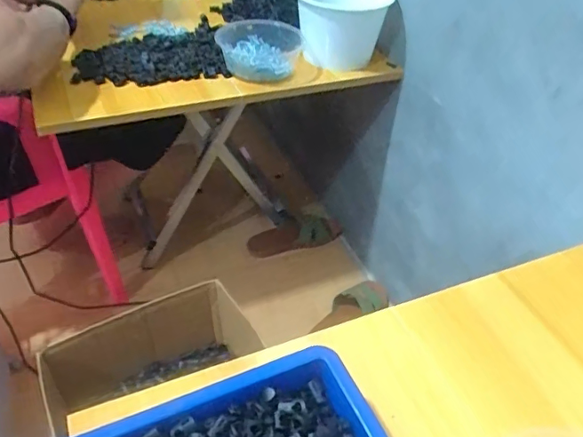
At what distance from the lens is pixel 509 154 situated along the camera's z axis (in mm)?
741

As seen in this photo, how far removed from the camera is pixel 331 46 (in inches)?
36.85

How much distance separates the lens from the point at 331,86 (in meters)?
0.875

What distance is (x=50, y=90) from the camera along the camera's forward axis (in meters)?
0.770

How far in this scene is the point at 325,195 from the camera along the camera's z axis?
135.0 centimetres

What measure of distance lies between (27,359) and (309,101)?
85.3 centimetres

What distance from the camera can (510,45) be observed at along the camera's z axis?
69.2 cm

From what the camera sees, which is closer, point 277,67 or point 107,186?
point 277,67

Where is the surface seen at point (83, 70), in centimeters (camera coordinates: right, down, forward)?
(-33.9, -24.0, 83.5)

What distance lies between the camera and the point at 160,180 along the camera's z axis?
4.532 ft

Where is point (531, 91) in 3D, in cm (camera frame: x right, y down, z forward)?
(31.1, -16.4, 66.6)

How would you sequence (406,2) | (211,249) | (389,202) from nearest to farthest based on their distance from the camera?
(406,2) → (389,202) → (211,249)

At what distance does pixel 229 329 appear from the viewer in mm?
885

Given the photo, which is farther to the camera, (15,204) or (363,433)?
(15,204)

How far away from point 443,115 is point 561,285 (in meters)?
0.398

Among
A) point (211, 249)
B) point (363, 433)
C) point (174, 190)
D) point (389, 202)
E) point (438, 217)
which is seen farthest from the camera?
point (174, 190)

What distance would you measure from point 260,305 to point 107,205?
1.708ft

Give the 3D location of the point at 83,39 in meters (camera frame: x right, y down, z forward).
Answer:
(-0.427, -0.367, 1.054)

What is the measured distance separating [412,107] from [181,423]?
2.340ft

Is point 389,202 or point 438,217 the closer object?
point 438,217

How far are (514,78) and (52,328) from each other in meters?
0.955

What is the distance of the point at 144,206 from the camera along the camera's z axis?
4.644 ft

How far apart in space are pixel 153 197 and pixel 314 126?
1.566 feet
